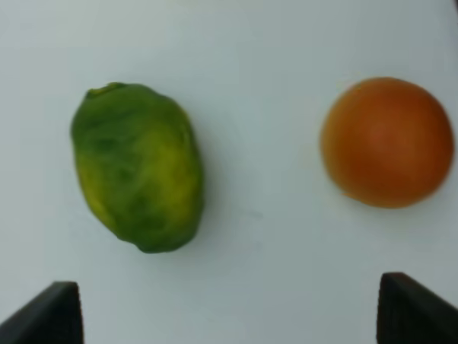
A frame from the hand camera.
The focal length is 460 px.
[INFO] fingertips to the red-orange fruit @ 387,142 along approach axis: 4.3 inches
[INFO] the red-orange fruit @ 387,142 left-right relation to gripper: right
